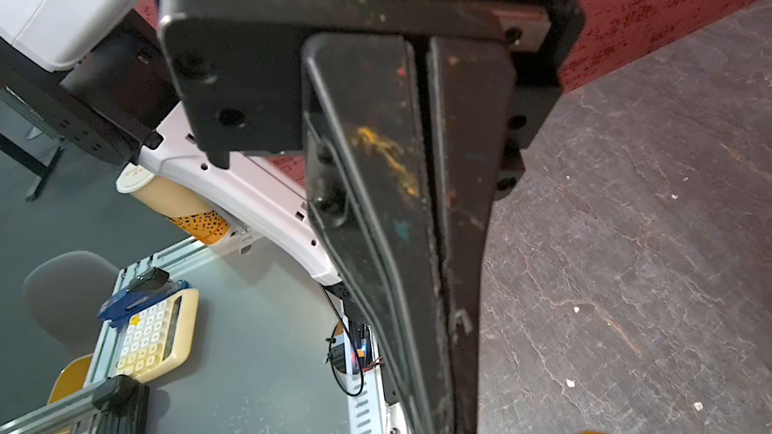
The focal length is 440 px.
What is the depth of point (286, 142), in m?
0.125
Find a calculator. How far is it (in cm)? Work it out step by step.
Position in the image: (157, 339)
Opposite edges: (147, 381), (166, 298)
Span in the image = √((166 − 147)² + (381 − 298)²) = 85 px
Actual span ≈ 12.2 cm
Distance from the camera = focal length × actual span / span in the image = 440 × 12.2 / 85 = 63.2 cm
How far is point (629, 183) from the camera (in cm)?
56.2
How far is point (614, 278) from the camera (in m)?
0.498
